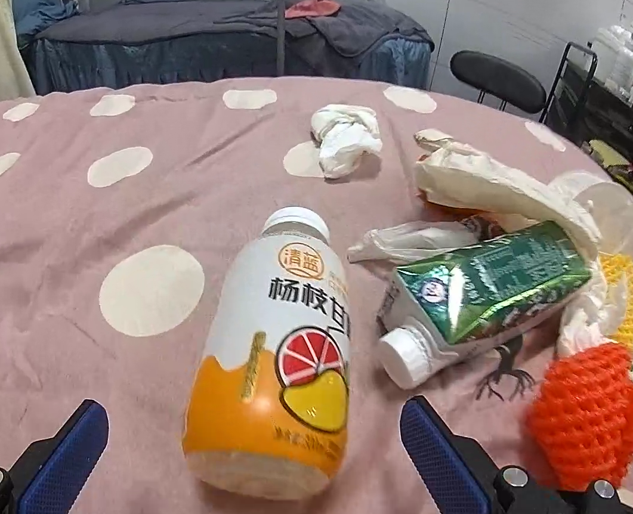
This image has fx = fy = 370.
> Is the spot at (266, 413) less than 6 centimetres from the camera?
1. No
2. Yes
1.
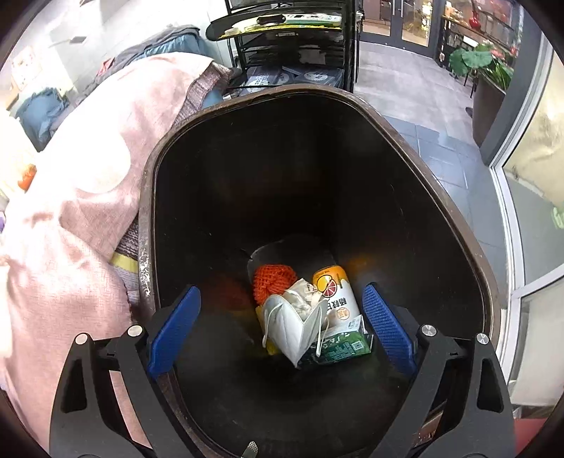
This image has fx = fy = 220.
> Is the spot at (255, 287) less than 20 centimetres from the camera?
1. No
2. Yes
1.
